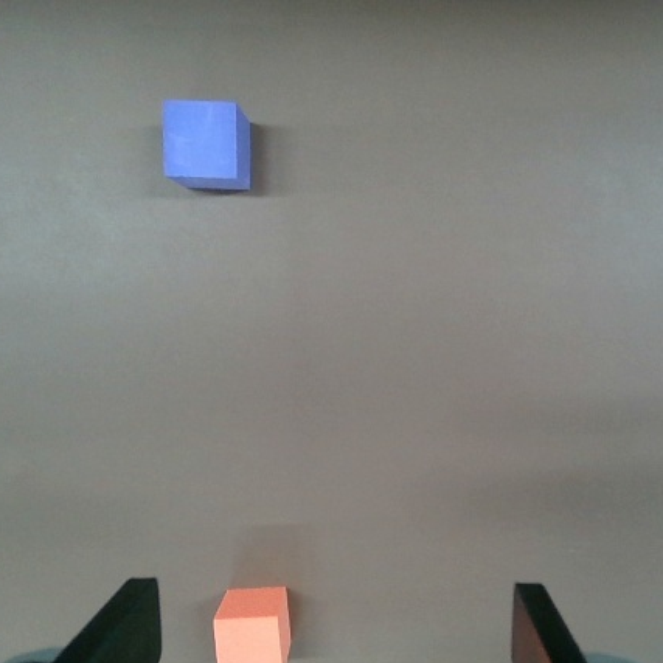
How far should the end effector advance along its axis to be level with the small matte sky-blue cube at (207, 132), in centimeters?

~35cm.

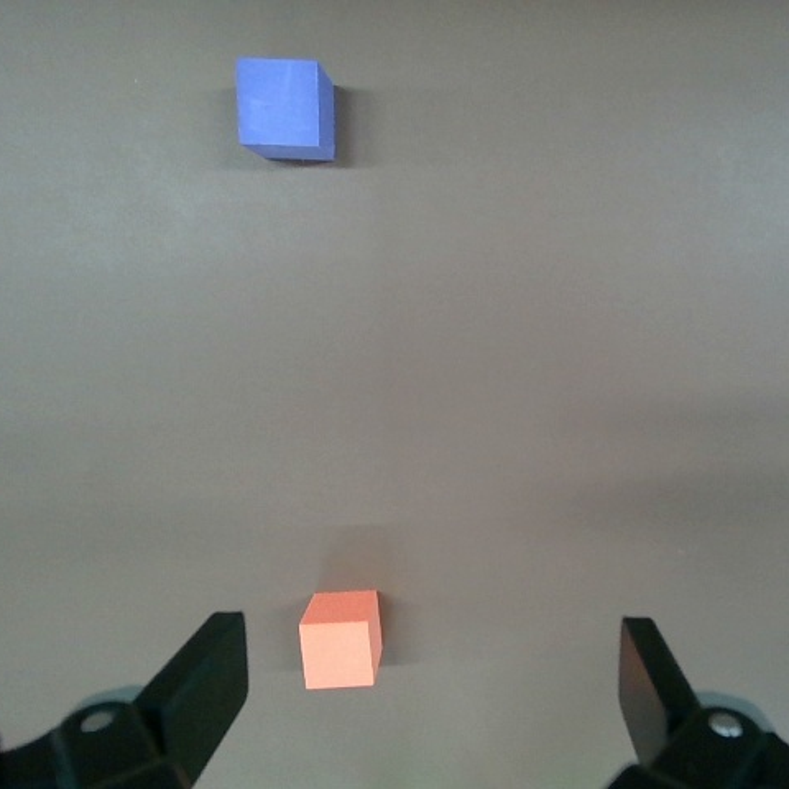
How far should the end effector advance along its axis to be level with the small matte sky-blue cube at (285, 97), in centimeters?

~33cm.

